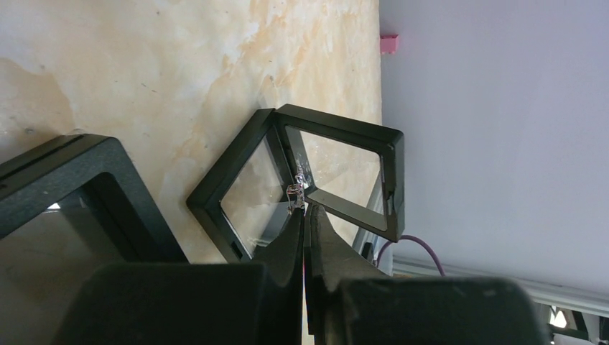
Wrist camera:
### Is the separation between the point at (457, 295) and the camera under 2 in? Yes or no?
Yes.

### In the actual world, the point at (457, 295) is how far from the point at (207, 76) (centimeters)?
12.6

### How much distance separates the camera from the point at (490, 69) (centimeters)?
47.0

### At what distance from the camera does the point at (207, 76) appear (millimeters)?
131

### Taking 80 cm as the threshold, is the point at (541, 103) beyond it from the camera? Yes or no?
No.

